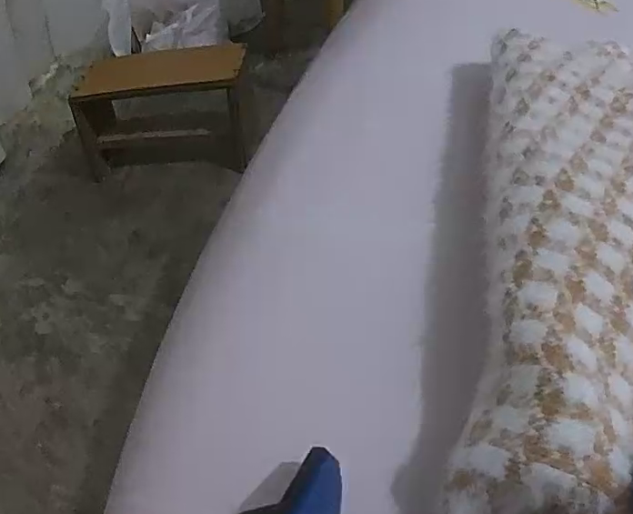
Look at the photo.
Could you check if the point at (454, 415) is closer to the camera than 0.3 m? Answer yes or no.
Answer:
yes
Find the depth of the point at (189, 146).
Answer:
0.952 m
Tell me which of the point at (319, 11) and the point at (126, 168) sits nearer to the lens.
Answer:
the point at (126, 168)
